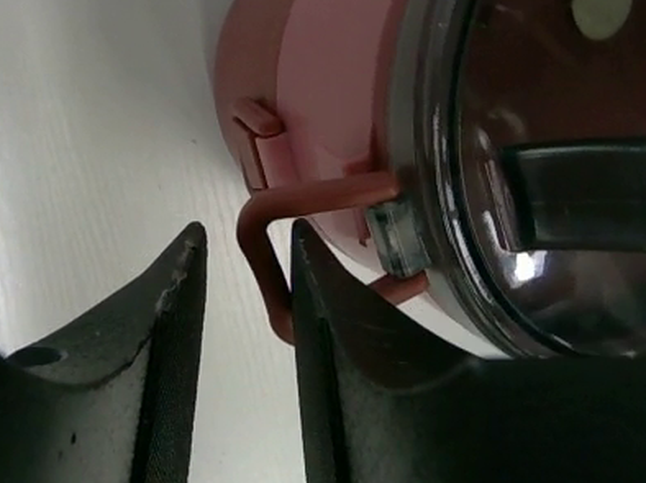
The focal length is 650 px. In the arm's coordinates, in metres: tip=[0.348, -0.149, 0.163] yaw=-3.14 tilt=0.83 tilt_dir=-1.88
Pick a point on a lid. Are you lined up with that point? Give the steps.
Lid: pixel (609, 85)
Spot straight below the gripper: (241, 235)
Error right in the picture: about 0.090 m
Error up in the picture: about 0.035 m
Picture right, in the arm's axes = (cos(yaw), sin(yaw)) = (cos(-3.14), sin(-3.14)) = (-1.000, -0.002)
Picture up, in the arm's axes = (-sin(yaw), cos(yaw)) = (0.002, -1.000)
Move = error right * picture right + error up * picture up = 0.090 * (-1.000, -0.002) + 0.035 * (0.002, -1.000) = (-0.090, -0.035) m
Target = tip + move = (0.348, -0.149) + (-0.090, -0.035) = (0.258, -0.184) m
Distance to move = sqrt((-0.090)^2 + (-0.035)^2) = 0.097 m
Lined up (within 0.02 m)? 0.097 >= 0.02, so no
